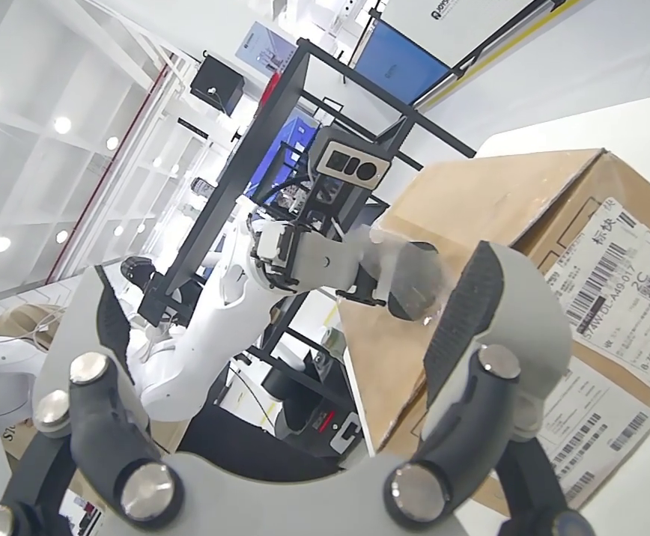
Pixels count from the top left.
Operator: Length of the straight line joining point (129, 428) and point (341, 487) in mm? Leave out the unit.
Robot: 41
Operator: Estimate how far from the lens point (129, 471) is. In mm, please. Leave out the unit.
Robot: 64
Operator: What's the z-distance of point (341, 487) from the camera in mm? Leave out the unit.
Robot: 64
